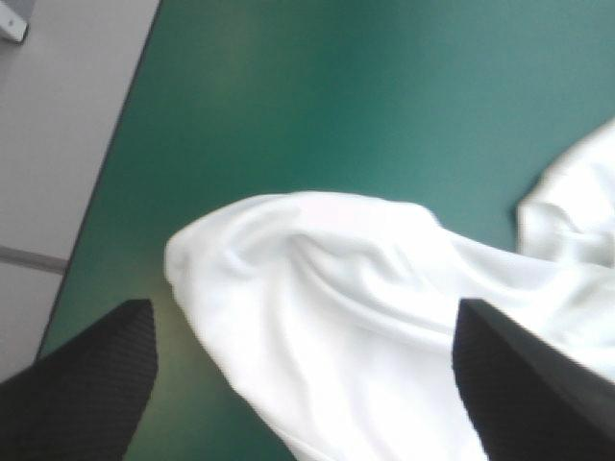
distance from camera to point (449,440) (cm)? Digits only.
26.1

How much farther from the viewer is the T-shirt at (326,308) than point (117,429) (cm)? Digits only.
17.6

Let me know the depth of point (222,33). Use cm. Digits only.
30.8

Distance of point (608,148) from the lens (cm)? Digits only.
28.0

Is the separation between point (553,236) and the camera under 10 centimetres?
No

Estimate the distance between the camera and point (93,180). Use cm. Digits only.
29.9

depth of point (533,263)
Use cm. Digits only.
27.4

